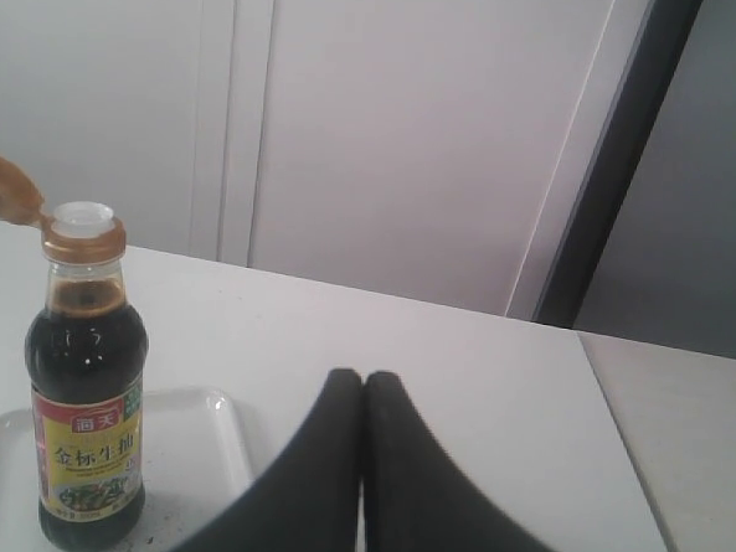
**Please compute the straight-line distance between the tray at pixel 197,448 and the surface at 679,65. Measure in cm. Tell me briefly.**
Straight line: 76.2 cm.

**Report the depth value at the tray at pixel 197,448. Measure in cm. Tell me briefly.**
It's roughly 51.1 cm from the lens.

**Looking at this photo, what's the depth of the bottle at pixel 87,396? Measure in cm. Tell me briefly.**
I'd estimate 35.4 cm.

**The surface at 296,106 — depth? Measure in cm. Tell me briefly.**
Roughly 94.8 cm.

**The surface at 98,346 and the surface at 276,496: distance? Measure in cm. Tell me briefly.**
roughly 30.8 cm

